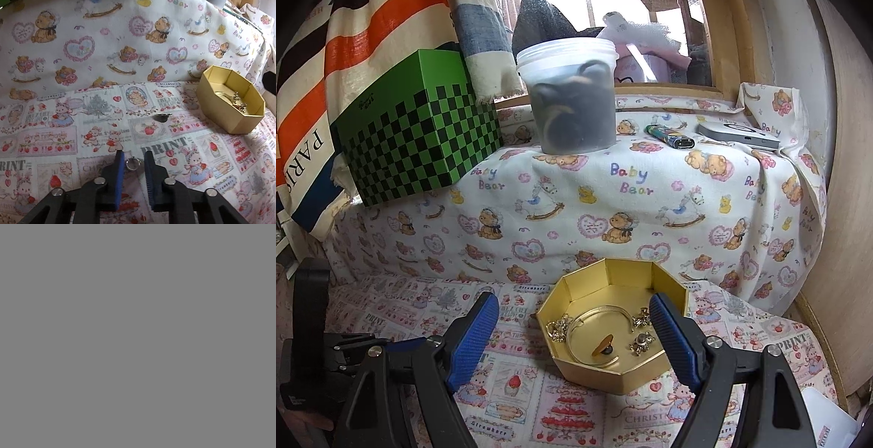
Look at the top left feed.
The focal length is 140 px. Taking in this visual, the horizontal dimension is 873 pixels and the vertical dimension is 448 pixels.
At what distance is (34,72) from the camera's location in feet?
0.433

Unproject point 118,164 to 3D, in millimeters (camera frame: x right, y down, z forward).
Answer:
(-14, 38, 95)

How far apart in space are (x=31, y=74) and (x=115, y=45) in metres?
0.113

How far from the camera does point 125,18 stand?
12.7 centimetres

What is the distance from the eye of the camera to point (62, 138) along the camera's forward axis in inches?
5.03

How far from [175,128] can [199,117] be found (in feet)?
0.155

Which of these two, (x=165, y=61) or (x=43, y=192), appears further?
(x=165, y=61)

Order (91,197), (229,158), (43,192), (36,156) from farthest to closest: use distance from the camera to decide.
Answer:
1. (229,158)
2. (36,156)
3. (43,192)
4. (91,197)

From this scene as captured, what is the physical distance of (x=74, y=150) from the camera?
0.122 metres

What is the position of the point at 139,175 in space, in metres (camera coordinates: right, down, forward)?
(0.002, 0.059, 0.119)

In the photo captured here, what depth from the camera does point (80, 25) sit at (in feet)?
0.381

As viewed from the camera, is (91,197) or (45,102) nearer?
(91,197)

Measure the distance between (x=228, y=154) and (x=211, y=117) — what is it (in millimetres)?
60

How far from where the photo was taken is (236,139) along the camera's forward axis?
16.2 cm

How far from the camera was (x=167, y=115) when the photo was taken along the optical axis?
17.0 cm

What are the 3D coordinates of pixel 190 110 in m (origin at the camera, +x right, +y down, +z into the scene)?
(0.075, -0.003, 0.187)

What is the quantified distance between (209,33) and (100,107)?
193 mm

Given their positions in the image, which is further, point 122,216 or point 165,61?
point 165,61

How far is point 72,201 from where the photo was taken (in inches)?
2.33

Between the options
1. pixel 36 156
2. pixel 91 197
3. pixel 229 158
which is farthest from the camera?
pixel 229 158

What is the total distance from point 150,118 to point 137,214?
10.8 cm

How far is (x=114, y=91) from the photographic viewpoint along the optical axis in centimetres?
18.6
